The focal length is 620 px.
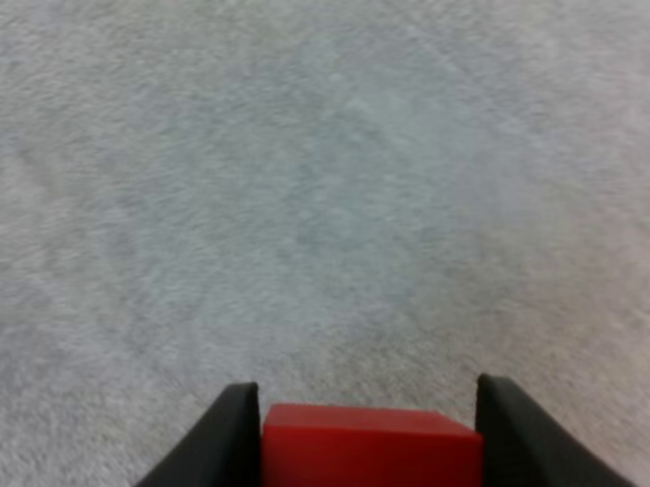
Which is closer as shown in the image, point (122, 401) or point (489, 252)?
point (122, 401)

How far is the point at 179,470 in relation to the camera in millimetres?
80

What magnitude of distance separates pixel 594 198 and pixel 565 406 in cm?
8.4

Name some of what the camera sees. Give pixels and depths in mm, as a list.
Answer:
- red cube (371,455): 102 mm

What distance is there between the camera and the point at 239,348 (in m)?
0.228

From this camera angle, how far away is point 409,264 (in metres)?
0.243

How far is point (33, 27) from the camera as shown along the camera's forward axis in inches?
9.89

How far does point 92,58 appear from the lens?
0.822ft

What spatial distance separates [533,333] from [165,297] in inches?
5.55

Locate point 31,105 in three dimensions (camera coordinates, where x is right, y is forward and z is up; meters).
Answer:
(-0.117, 0.244, 0.058)

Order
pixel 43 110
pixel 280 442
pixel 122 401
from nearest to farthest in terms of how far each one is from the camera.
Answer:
pixel 280 442
pixel 122 401
pixel 43 110

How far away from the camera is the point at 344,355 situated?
0.760 ft

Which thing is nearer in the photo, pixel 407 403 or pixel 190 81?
pixel 407 403

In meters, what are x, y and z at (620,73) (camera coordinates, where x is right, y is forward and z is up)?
(0.122, 0.266, 0.077)

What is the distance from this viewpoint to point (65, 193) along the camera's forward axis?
236 millimetres

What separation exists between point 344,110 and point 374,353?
10.0 cm

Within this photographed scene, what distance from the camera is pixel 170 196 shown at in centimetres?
24.0

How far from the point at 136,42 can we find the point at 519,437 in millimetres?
226
